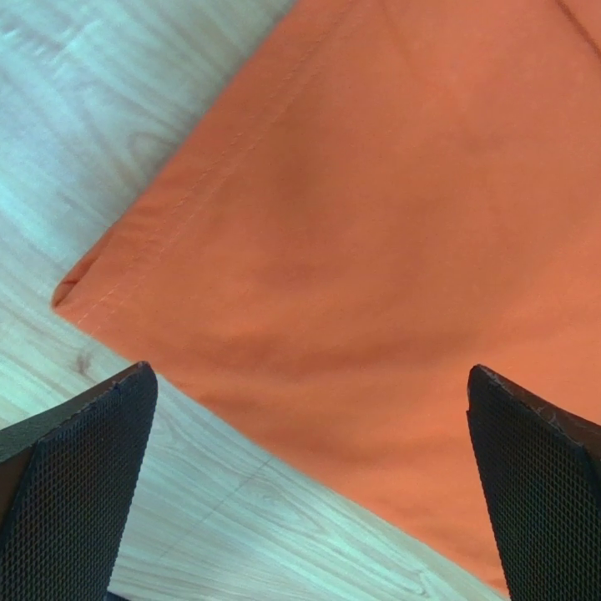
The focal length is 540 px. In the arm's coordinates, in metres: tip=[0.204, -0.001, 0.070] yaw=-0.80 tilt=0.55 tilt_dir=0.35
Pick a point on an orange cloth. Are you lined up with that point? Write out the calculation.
Orange cloth: at (511, 184)
Where the gripper would land: (270, 294)
Offset right in the image ~ 0.097 m
Offset up in the image ~ 0.040 m
Image right, in the arm's axes = (cos(yaw), sin(yaw)) = (cos(-0.80), sin(-0.80)) = (0.697, -0.717)
Image up, in the arm's axes = (-sin(yaw), cos(yaw)) = (0.717, 0.697)
Move = offset right * image right + offset up * image up = 0.097 * (0.697, -0.717) + 0.040 * (0.717, 0.697) = (0.096, -0.042) m
New position = tip + move = (0.204, -0.001) + (0.096, -0.042) = (0.300, -0.043) m
Length of the move = sqrt(0.096**2 + (-0.042)**2) = 0.105 m
Lined up (within 0.02 m)? 0.105 >= 0.02, so no
